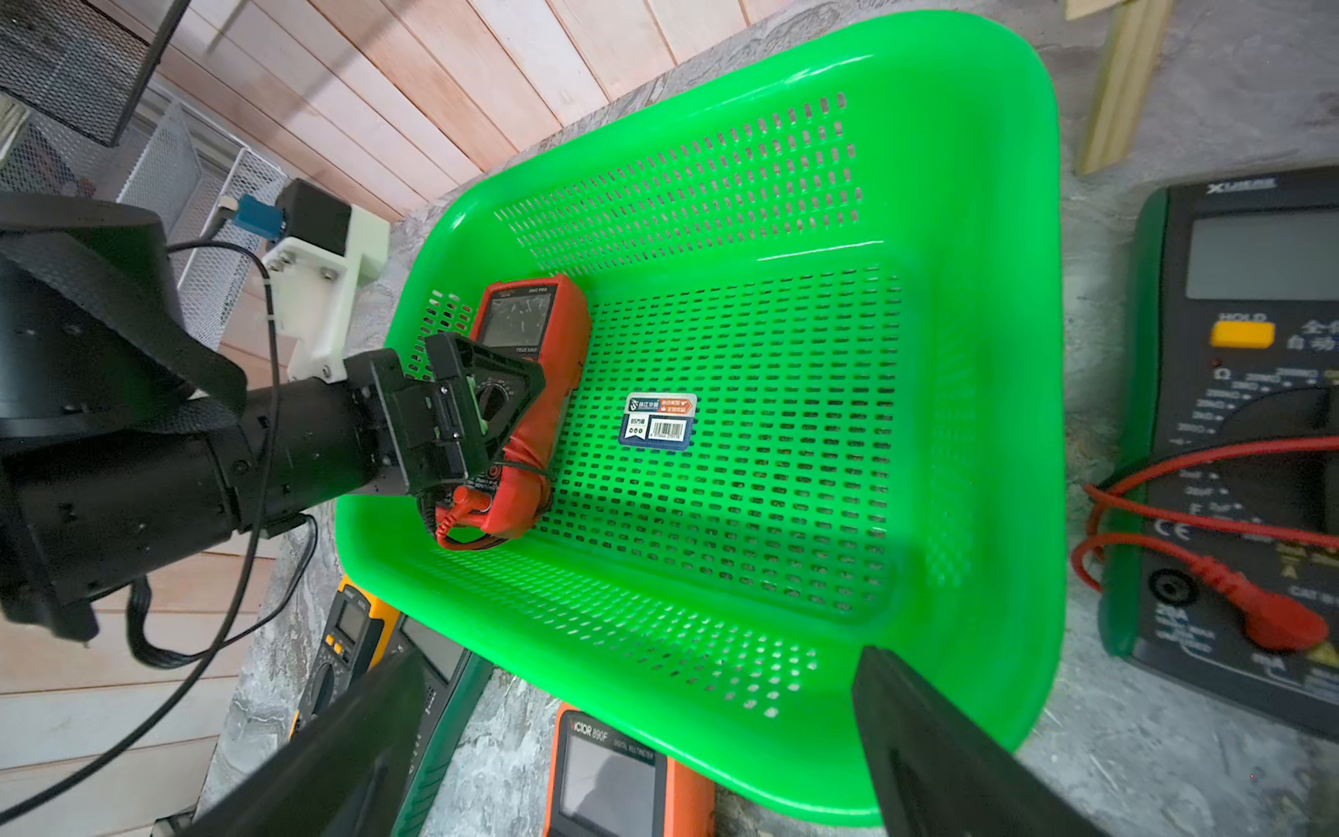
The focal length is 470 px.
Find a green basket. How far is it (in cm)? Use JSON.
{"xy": [1015, 305], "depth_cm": 13.5}
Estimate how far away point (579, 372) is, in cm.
35.3
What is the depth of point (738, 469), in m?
0.268
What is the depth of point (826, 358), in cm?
25.9
